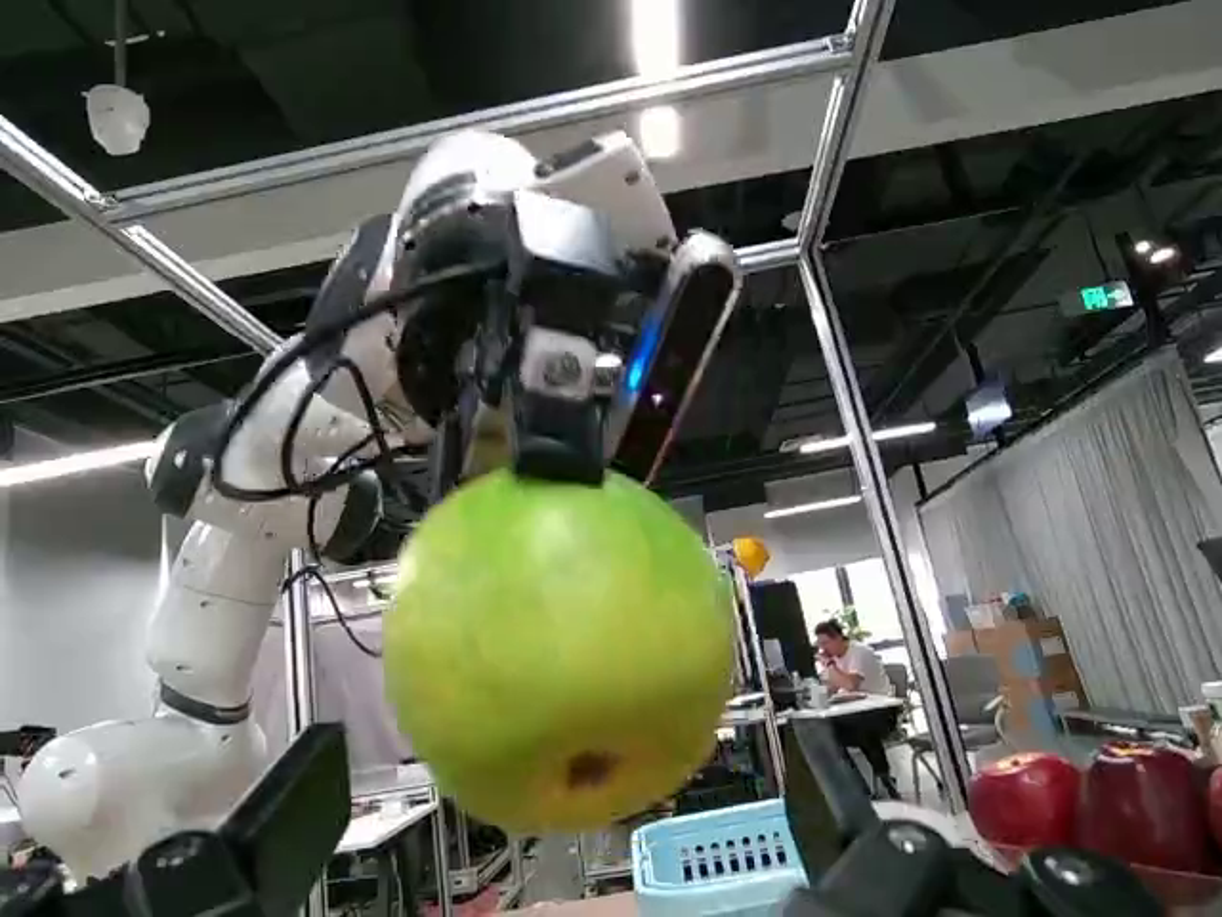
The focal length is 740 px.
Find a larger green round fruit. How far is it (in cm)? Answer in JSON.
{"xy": [558, 640], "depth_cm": 16.8}
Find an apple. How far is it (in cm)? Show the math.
Location: (1020, 797)
Opposite edges: (969, 800), (1077, 800)
Size in pixels = 1077 - 969 = 108 px
Real size ≈ 7.0 cm
Depth = focal length × real size / size in pixels = 740 × 7.0 / 108 = 48.0 cm
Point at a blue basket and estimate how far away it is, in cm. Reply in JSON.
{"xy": [722, 860], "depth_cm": 84.9}
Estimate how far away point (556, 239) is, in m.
0.223
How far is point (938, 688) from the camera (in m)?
1.266
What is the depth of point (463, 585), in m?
0.178
